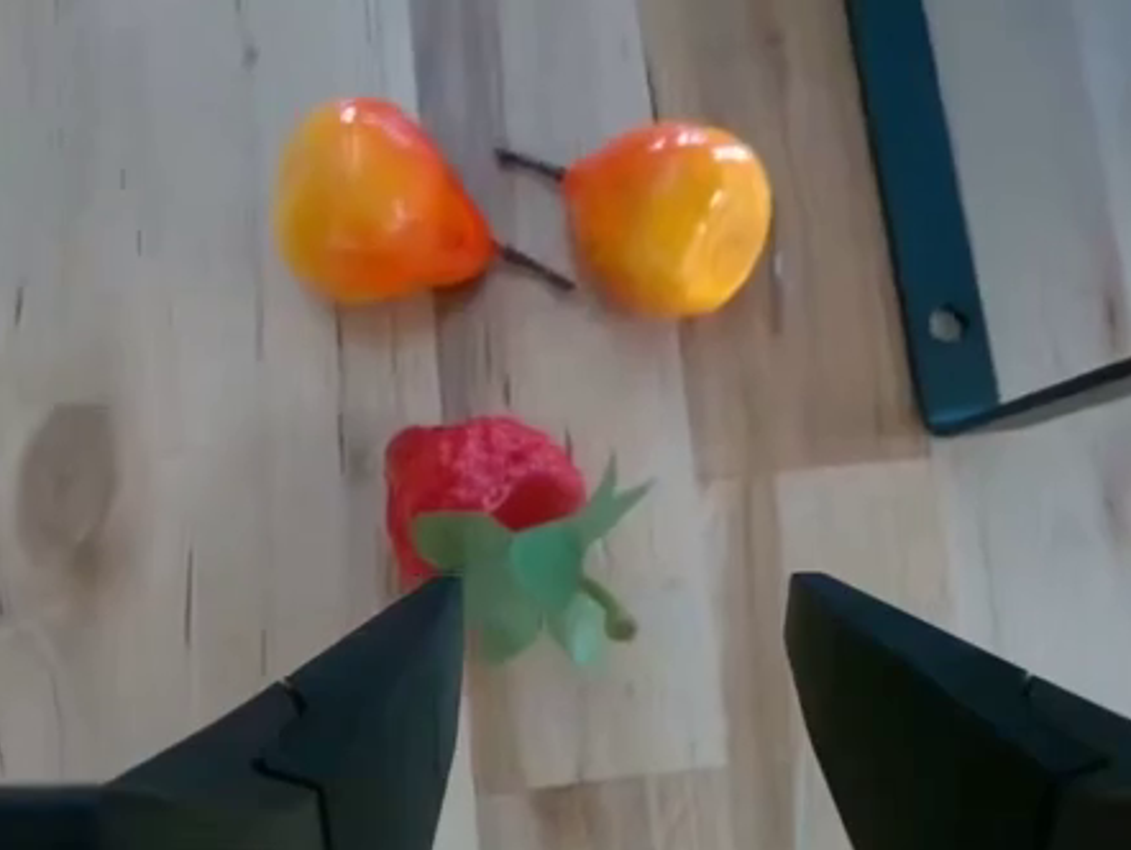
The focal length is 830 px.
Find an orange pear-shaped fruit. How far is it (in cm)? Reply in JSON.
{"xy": [377, 218], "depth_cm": 12.9}
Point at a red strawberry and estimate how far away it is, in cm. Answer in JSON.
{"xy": [479, 464], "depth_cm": 12.0}
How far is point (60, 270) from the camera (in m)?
0.148
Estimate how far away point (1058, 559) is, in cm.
15.0
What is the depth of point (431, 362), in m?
0.149
